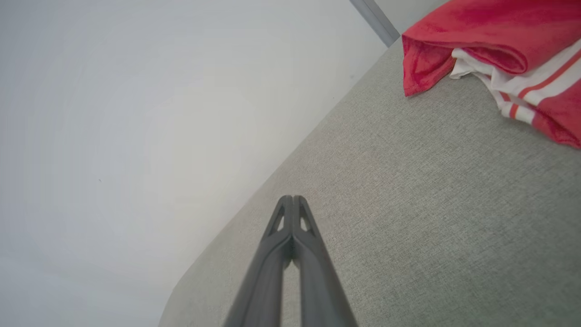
more distant: the spot at pixel 376,304 or the spot at pixel 418,50: the spot at pixel 418,50
more remote of the spot at pixel 147,126 and the spot at pixel 482,281: the spot at pixel 147,126
depth order the spot at pixel 258,235 vs the spot at pixel 361,258 - farther: the spot at pixel 258,235
the spot at pixel 115,133 → the spot at pixel 258,235 length: 0.414 m
the spot at pixel 115,133 distance from lens: 0.498 m
